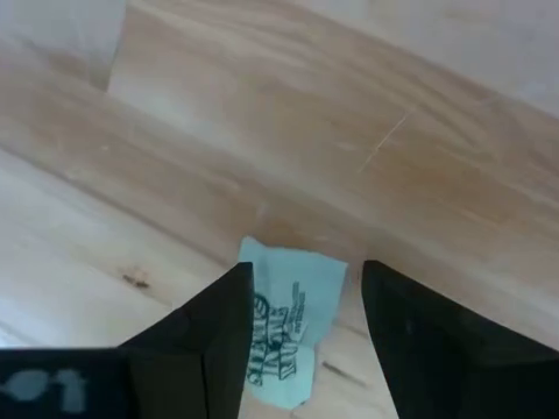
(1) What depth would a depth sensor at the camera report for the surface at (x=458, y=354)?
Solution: 6cm
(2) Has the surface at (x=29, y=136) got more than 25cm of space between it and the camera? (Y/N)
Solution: N
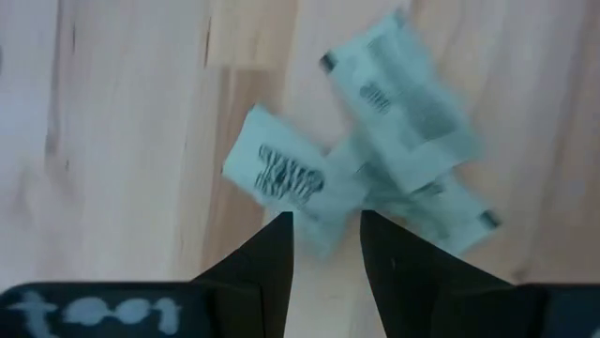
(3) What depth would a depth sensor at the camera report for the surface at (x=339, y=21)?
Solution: 12cm
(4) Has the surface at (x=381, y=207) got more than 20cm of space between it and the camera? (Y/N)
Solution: N
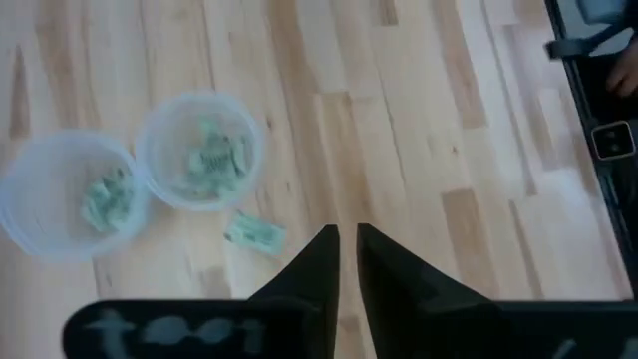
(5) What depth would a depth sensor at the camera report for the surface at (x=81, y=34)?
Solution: 36cm
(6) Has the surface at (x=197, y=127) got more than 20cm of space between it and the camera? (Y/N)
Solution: Y
